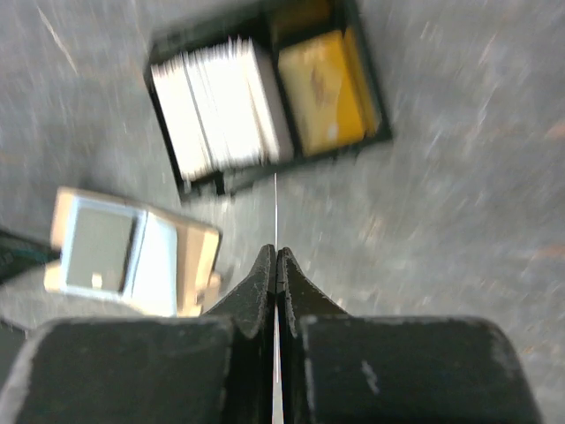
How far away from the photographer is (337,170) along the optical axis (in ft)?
1.01

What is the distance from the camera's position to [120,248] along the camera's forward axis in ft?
1.12

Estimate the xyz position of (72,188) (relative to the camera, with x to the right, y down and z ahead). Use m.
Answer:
(-0.216, -0.026, 0.357)

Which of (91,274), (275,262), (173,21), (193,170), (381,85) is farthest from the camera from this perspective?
(91,274)

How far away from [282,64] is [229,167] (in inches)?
4.14

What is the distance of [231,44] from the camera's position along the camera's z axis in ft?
0.84

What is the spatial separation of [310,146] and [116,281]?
23.3cm

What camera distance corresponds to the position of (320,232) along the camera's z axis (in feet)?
1.04

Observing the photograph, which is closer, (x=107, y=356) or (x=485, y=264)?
(x=107, y=356)

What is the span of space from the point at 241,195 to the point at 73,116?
192 millimetres

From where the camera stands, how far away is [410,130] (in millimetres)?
293

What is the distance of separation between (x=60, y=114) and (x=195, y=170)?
0.19 meters

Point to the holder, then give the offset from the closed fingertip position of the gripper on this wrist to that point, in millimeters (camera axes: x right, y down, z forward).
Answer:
[185,256], offset (-92, 25, 194)

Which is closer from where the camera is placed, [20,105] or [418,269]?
[418,269]

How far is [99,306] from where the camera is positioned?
0.37 meters

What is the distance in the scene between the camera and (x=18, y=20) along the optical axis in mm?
344

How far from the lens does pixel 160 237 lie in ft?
1.09

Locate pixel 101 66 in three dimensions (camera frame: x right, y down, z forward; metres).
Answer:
(-0.176, -0.143, 0.335)

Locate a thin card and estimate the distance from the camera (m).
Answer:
[275,208], 0.322 m
